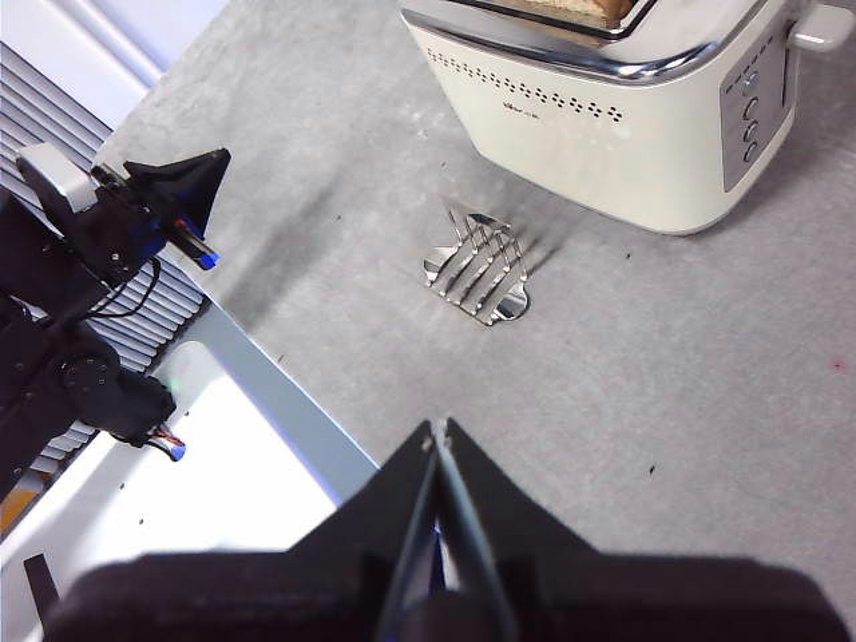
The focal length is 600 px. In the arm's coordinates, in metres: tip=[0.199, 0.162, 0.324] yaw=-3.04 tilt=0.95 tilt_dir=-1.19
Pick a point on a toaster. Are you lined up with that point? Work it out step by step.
Toaster: at (649, 114)
Where the gripper would land, going straight down: (615, 604)
Offset right in the image ≈ 0.068 m
Offset up in the image ≈ 0.231 m
Image right, in the arm's axes = (cos(yaw), sin(yaw)) = (cos(-3.04), sin(-3.04)) = (-0.995, -0.101)
Image up, in the arm's axes = (-sin(yaw), cos(yaw)) = (0.101, -0.995)
Move = offset right · image right + offset up · image up = 0.068 · (-0.995, -0.101) + 0.231 · (0.101, -0.995) = (-0.044, -0.237) m
Target = tip + move = (0.199, 0.162) + (-0.044, -0.237) = (0.155, -0.075) m
Length of the move = √((-0.044)² + (-0.237)²) = 0.241 m
Lined up (within 0.02 m)? 0.241 ≥ 0.02, so no
